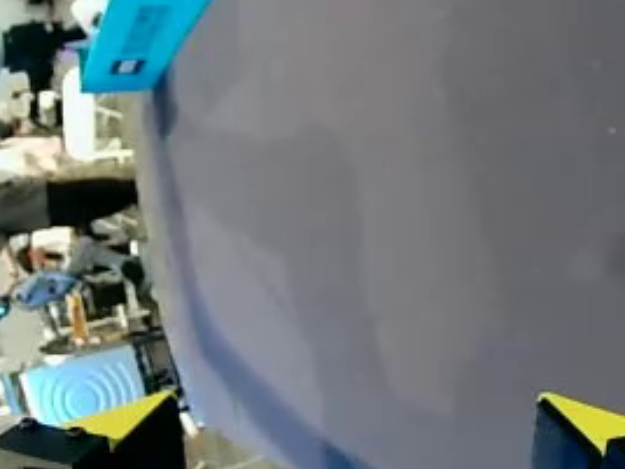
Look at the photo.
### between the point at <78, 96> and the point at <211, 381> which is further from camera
The point at <78, 96> is the farther one.

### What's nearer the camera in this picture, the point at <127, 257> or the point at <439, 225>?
The point at <439, 225>, I think.

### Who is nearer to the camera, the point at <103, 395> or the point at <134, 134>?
I'd say the point at <134, 134>.

